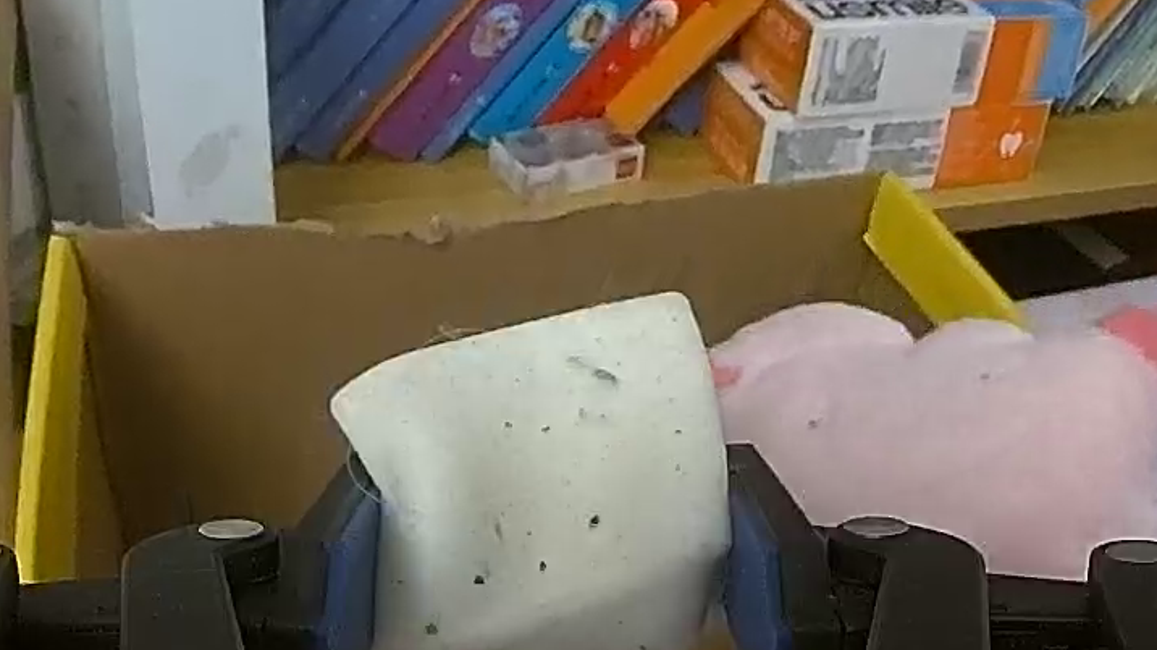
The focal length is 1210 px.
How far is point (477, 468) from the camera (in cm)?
13.7
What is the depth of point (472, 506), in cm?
13.4
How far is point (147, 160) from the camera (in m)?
0.357
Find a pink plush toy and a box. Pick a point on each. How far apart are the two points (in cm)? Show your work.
Pink plush toy: at (994, 435), depth: about 17.6 cm
Box: at (842, 41), depth: about 44.7 cm
Offset across the image: about 10.1 cm
Depth offset = 44.7 - 17.6 = 27.1 cm
Straight-line distance = sqrt(offset across the image^2 + depth offset^2) = sqrt(10.1^2 + 27.1^2) = 28.9 cm
